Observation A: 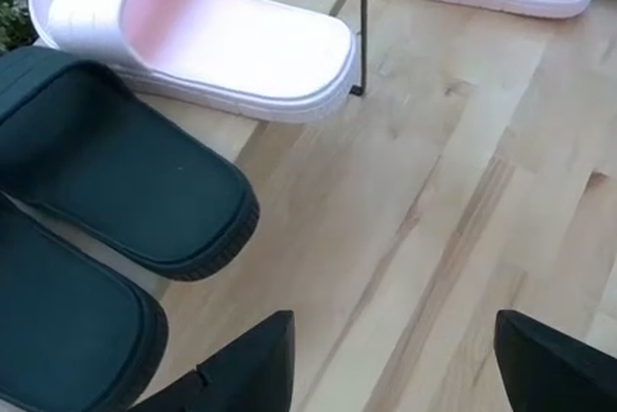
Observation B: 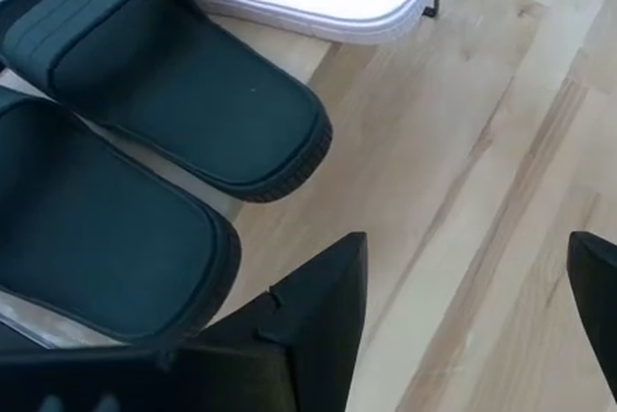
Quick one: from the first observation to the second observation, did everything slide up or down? up
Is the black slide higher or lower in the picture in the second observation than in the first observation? higher
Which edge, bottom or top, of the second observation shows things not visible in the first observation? bottom
